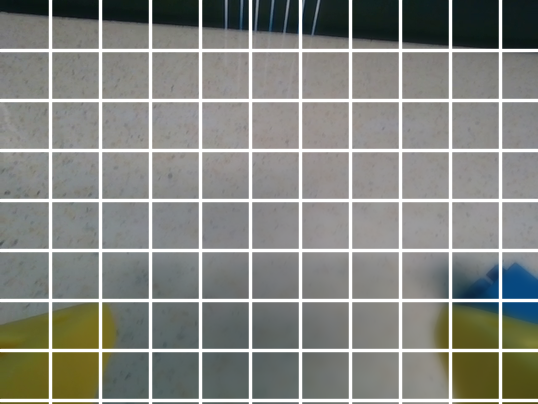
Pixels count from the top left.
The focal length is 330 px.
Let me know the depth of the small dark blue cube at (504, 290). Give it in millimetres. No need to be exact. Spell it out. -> One hundred fifty-nine millimetres
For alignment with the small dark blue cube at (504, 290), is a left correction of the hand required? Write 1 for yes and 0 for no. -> 0
